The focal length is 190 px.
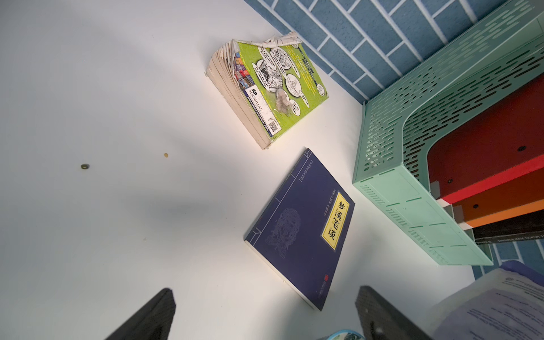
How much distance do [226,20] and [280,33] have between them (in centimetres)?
13.4

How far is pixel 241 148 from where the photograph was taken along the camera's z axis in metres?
0.259

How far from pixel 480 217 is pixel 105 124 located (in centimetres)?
56.2

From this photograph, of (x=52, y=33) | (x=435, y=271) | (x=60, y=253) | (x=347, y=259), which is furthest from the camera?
(x=435, y=271)

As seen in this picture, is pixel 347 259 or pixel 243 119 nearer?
pixel 243 119

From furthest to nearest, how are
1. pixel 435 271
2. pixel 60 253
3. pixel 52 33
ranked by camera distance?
pixel 435 271
pixel 52 33
pixel 60 253

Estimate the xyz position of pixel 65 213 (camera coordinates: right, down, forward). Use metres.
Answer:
(-0.161, 0.023, 0.153)

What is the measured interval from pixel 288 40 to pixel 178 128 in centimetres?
24.3

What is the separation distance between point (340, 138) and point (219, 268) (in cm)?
32.9

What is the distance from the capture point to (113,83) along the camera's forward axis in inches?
7.89

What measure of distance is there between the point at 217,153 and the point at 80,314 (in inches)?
6.93

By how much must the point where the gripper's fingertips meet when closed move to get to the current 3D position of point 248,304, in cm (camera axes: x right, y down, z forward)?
(-1.9, 7.2, 10.9)

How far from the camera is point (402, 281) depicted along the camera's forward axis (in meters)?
0.360

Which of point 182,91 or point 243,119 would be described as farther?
point 243,119

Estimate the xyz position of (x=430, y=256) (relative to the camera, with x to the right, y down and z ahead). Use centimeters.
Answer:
(38.4, 16.2, 44.2)

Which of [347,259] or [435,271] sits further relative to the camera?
[435,271]

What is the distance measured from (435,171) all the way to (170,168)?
446 millimetres

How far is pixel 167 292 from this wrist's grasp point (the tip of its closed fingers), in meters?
0.046

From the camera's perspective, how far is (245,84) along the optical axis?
0.248 m

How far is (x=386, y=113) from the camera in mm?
405

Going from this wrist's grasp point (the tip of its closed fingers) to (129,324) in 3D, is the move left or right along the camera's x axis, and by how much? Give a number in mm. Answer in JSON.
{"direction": "left", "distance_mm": 49}

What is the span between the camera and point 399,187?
1.084 feet

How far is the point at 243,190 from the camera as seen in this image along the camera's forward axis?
24.2cm

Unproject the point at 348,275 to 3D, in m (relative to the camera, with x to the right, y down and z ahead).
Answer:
(0.128, 0.134, 0.292)

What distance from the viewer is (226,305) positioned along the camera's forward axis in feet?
0.635

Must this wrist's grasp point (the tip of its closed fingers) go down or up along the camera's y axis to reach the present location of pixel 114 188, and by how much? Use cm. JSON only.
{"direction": "up", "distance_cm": 4.5}

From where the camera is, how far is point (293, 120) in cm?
29.4
